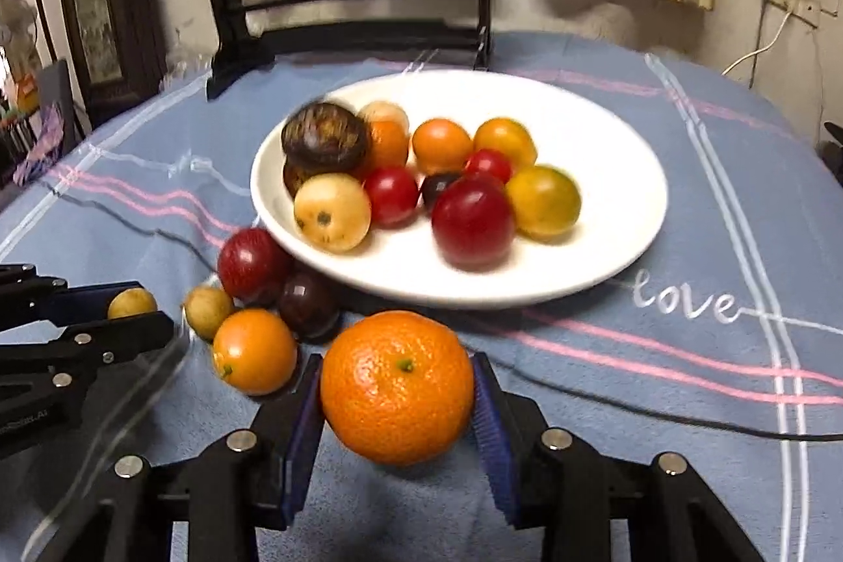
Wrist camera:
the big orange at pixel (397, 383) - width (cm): 4.1
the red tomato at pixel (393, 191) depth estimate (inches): 8.0
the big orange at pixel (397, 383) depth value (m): 0.096
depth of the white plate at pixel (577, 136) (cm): 26.4
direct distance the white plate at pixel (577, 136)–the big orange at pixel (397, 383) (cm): 24.6
